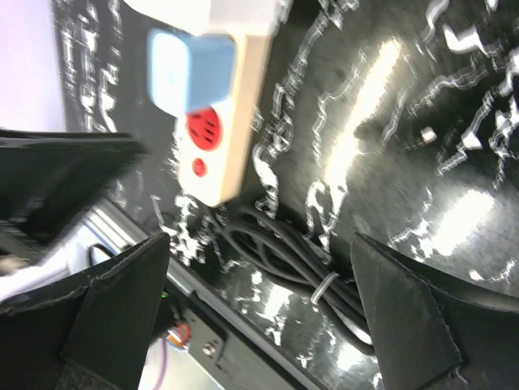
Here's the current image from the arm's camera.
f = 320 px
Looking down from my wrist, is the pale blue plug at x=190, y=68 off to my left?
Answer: yes
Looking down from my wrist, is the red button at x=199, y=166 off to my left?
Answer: yes
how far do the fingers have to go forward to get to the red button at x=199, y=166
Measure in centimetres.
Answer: ~10.3 centimetres
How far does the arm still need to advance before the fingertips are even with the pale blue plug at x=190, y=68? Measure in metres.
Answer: ~0.080 metres
